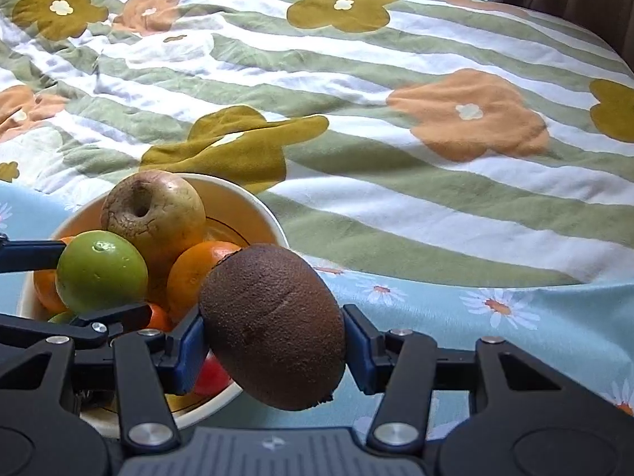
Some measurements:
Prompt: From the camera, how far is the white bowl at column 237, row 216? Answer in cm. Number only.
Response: 29.9

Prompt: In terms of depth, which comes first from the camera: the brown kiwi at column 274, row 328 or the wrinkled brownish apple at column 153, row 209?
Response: brown kiwi

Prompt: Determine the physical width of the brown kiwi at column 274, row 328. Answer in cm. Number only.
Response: 4.1

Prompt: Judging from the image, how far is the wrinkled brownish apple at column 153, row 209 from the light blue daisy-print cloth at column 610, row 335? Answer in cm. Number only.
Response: 33.0

